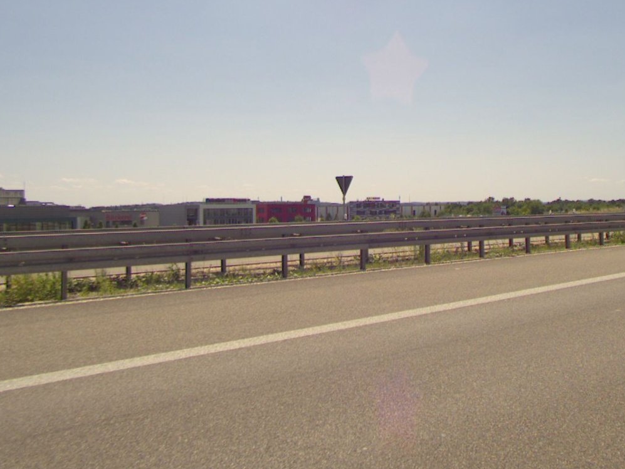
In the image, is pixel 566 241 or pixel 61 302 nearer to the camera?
pixel 61 302

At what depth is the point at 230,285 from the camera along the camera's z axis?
10.3 metres

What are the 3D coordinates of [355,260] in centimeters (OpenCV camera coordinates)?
(105, 59, 1494)

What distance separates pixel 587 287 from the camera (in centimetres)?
974

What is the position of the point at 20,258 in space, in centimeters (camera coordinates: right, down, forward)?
(-407, 31, 901)

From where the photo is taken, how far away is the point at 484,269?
40.1 feet

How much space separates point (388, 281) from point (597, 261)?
5652 millimetres

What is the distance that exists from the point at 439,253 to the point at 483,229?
4.06 feet

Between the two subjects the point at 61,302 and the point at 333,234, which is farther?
the point at 333,234

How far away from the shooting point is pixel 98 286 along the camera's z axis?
437 inches

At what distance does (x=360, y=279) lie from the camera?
10784 mm

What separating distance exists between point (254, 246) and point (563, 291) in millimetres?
5273

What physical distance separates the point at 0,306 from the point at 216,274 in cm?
461

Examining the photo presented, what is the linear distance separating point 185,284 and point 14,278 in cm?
264

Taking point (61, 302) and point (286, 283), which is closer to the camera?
point (61, 302)

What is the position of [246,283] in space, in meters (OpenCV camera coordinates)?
(-1.08, 0.77, 10.50)

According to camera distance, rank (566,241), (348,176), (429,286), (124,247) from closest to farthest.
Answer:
(429,286), (124,247), (566,241), (348,176)

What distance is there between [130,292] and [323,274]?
3478 mm

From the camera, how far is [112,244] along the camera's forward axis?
12.1m

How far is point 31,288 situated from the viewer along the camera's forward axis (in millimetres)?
10053

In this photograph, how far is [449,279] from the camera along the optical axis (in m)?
10.7

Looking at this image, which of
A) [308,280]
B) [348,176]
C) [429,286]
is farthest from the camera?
[348,176]

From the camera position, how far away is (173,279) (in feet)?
39.6
